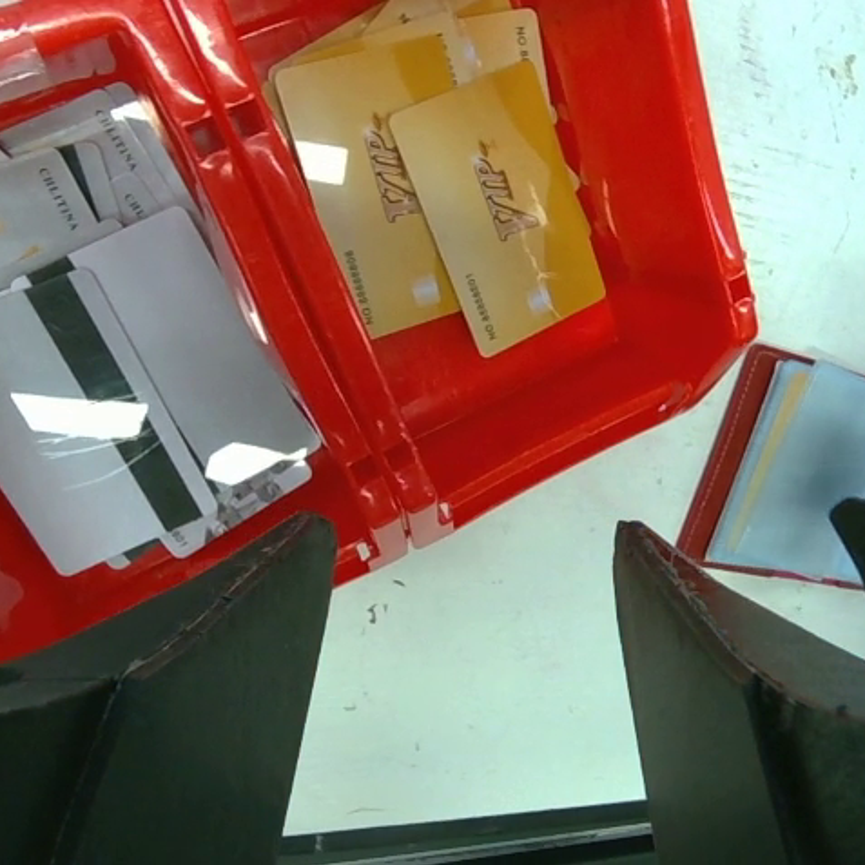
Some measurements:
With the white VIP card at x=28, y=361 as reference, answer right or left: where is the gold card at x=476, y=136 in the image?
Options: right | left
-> right
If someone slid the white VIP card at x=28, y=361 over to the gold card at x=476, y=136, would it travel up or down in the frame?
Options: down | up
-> up
